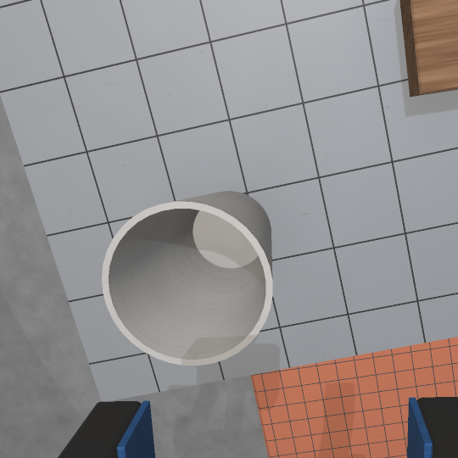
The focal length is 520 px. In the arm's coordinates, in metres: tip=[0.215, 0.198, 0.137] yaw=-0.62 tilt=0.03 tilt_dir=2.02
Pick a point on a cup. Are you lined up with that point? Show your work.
Cup: at (192, 277)
Where the gripper would land: (304, 252)
Offset right in the image ~ -0.065 m
Offset up in the image ~ -0.006 m
Image right, in the arm's axes = (cos(yaw), sin(yaw)) = (cos(-0.62), sin(-0.62)) = (0.814, -0.581)
Image up, in the arm's axes = (-sin(yaw), cos(yaw)) = (0.581, 0.814)
Move = offset right * image right + offset up * image up = -0.065 * (0.814, -0.581) + (-0.006) * (0.581, 0.814) = (-0.056, 0.033) m
Goal = tip + move = (0.215, 0.198) + (-0.056, 0.033) = (0.159, 0.231) m
Length of the move = sqrt((-0.056)**2 + 0.033**2) = 0.065 m
Lined up (within 0.02 m)? 0.065 >= 0.02, so no
